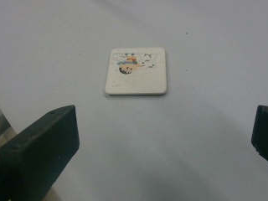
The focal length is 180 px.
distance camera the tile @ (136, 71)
180 millimetres
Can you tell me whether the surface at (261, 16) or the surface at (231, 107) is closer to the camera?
the surface at (231, 107)
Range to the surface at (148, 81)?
174 millimetres
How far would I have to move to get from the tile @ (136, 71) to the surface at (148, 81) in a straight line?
17 millimetres
